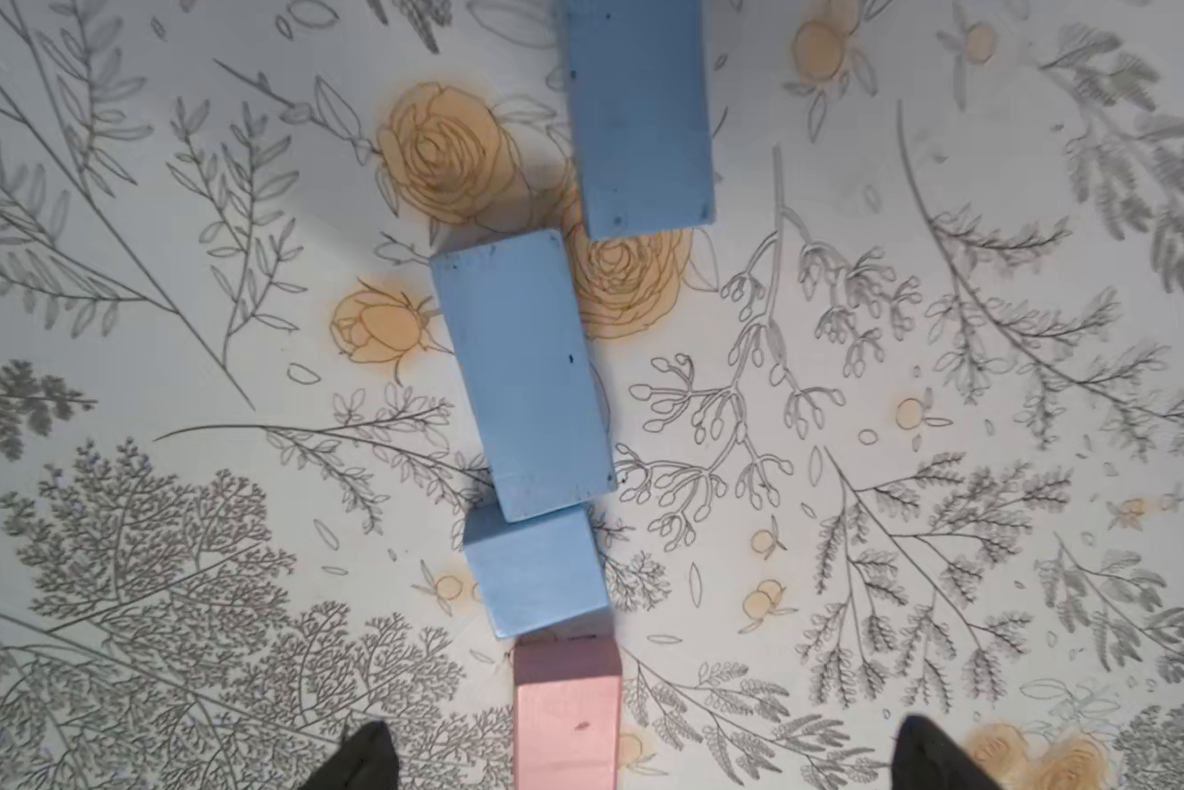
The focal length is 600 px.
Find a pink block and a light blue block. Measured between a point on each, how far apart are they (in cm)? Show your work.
Pink block: pixel (565, 673), depth ≈ 16.2 cm
Light blue block: pixel (535, 565), depth ≈ 14.9 cm
Difference across the image ≈ 3.1 cm
Depth difference = 16.2 - 14.9 = 1.3 cm
Straight-line distance = √(difference across the image² + depth difference²) = √(3.1² + 1.3²) = 3.4 cm
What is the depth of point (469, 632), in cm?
16.8
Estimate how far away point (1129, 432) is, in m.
0.19
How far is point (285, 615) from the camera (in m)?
0.16
